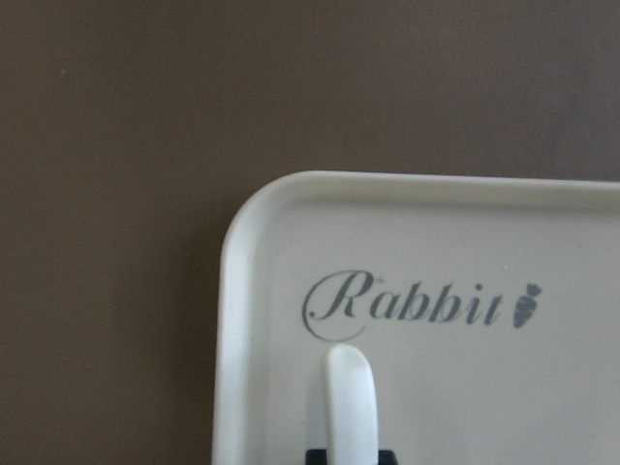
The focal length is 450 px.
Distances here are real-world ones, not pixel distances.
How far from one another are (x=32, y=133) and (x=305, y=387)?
0.149 metres

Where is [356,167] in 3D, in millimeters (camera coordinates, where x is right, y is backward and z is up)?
(18, -172, 25)

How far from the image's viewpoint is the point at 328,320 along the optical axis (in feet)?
0.557

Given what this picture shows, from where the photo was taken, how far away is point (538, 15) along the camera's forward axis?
0.554 feet

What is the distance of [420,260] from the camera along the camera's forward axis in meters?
0.168

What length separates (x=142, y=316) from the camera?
177mm

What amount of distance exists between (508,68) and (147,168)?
14.4 cm

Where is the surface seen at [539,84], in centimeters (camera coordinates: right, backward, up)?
(8.6, -16.8, 5.5)

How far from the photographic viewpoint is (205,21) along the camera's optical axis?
0.177m

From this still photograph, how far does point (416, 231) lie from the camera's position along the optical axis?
0.169m

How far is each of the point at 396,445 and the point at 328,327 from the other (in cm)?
5.0

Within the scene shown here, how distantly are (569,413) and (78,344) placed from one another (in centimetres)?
18.9

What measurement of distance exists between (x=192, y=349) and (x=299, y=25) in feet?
0.437

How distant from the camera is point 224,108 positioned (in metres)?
0.176

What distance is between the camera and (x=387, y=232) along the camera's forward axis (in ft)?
0.555

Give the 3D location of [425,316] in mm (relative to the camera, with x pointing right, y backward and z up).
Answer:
(43, -168, -32)

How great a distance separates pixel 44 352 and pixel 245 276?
0.089 m

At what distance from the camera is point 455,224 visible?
0.168 m
